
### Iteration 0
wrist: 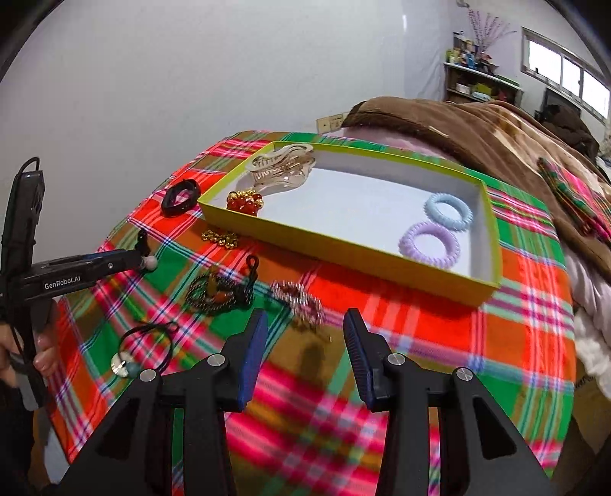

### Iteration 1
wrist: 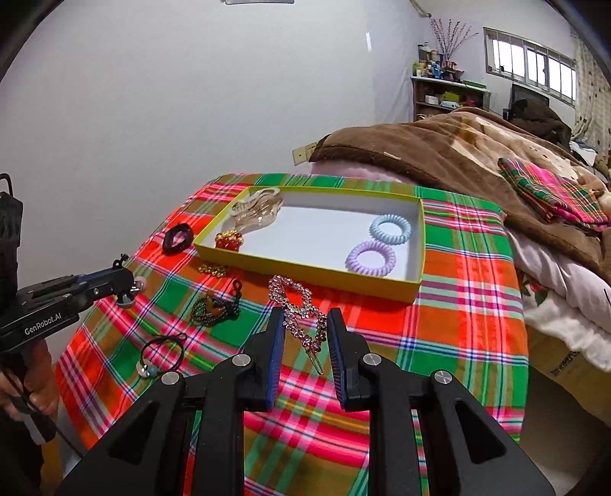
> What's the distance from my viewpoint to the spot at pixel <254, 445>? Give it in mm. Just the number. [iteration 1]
137
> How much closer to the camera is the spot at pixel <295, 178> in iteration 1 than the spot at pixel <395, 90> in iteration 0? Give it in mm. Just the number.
737
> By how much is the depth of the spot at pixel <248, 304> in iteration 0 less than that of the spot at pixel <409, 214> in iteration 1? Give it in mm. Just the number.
123
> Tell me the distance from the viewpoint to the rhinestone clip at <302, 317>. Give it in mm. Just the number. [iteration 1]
138
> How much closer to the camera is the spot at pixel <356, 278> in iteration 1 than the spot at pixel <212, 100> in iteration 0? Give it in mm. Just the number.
475
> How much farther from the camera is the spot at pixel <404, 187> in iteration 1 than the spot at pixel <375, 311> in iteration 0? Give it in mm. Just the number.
206
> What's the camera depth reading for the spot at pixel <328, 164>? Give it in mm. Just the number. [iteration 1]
519
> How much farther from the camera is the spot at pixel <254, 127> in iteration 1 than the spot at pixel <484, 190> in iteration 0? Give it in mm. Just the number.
770
